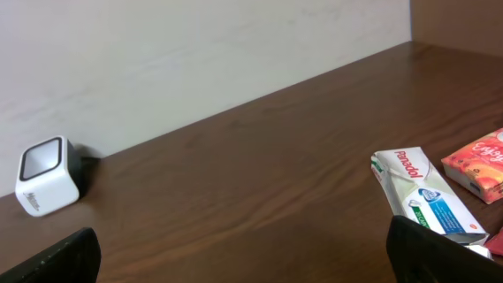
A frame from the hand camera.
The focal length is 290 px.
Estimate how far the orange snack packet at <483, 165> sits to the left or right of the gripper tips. 23.2 cm right
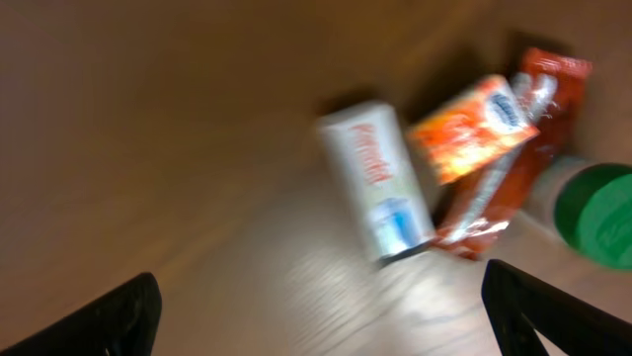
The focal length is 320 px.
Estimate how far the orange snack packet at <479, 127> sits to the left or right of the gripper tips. 11.1 cm right
